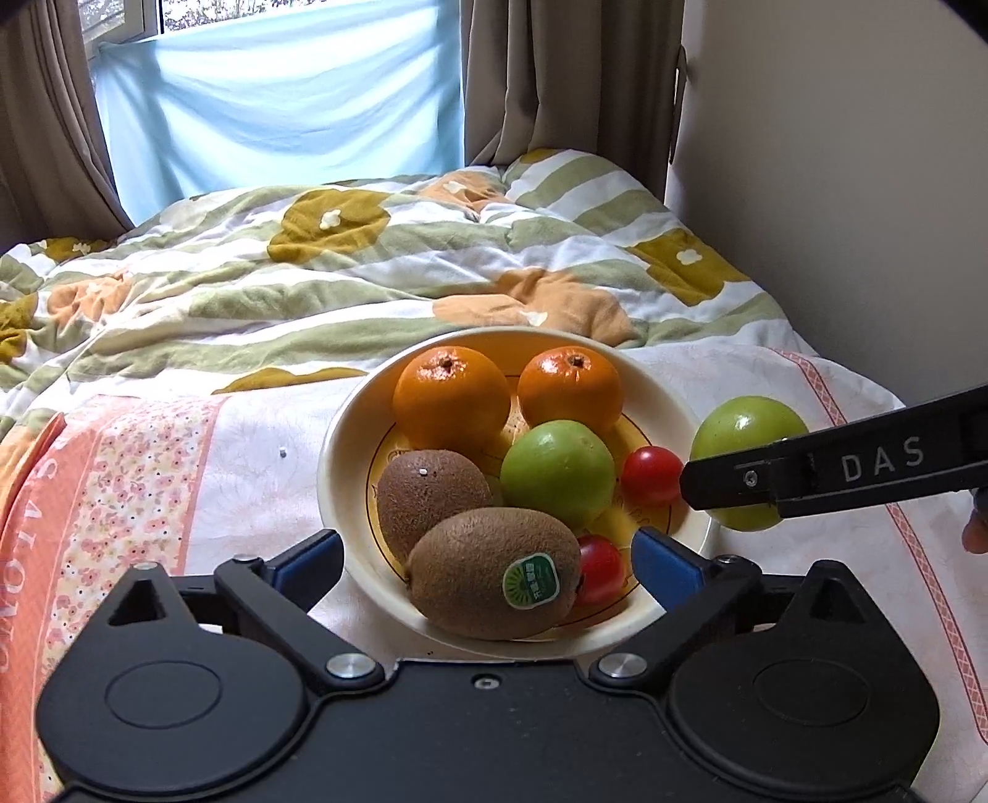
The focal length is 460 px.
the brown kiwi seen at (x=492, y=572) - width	6 cm
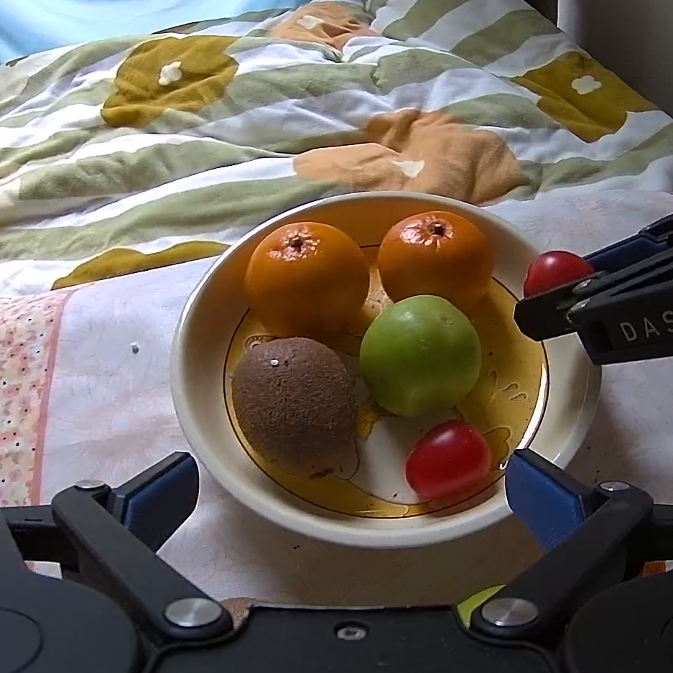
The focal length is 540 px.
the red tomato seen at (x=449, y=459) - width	4 cm
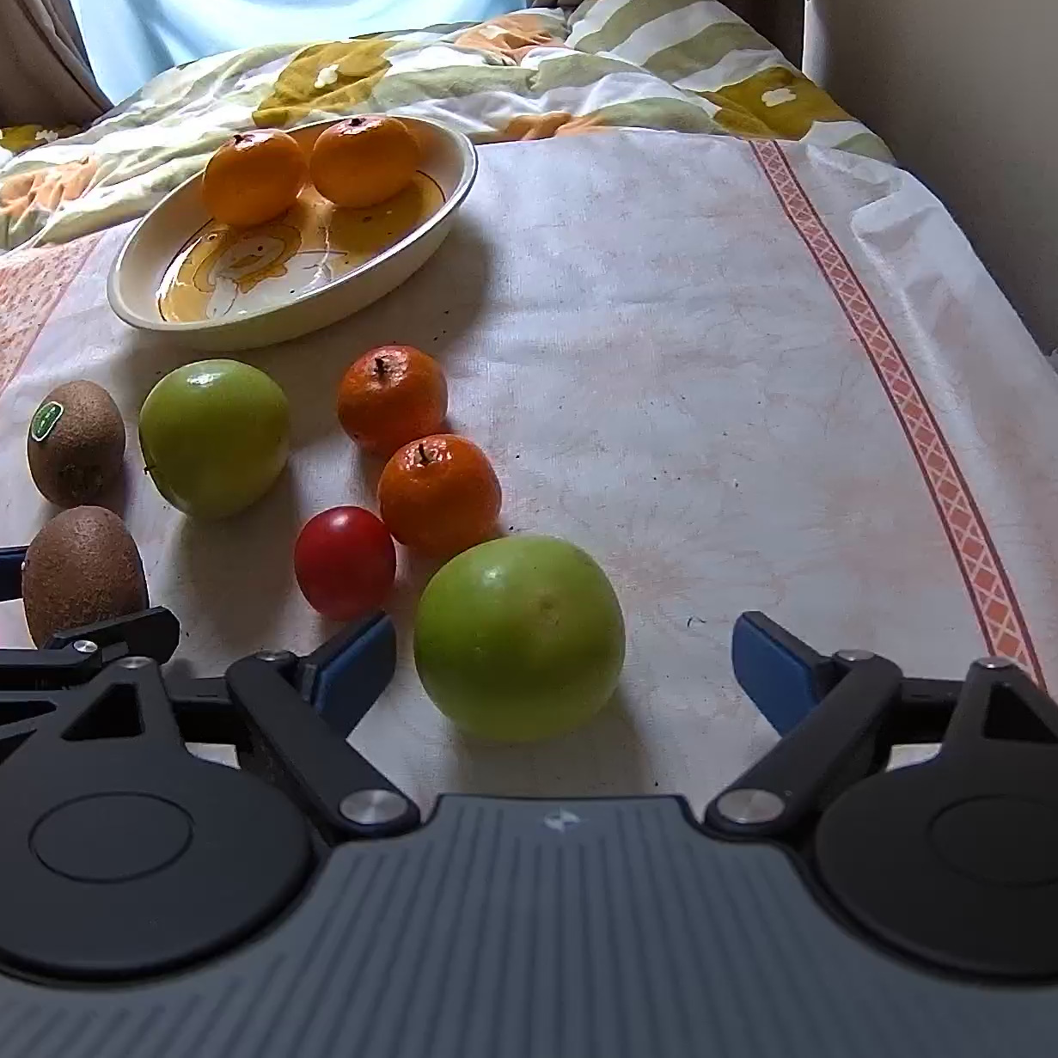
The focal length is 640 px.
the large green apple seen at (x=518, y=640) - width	5 cm
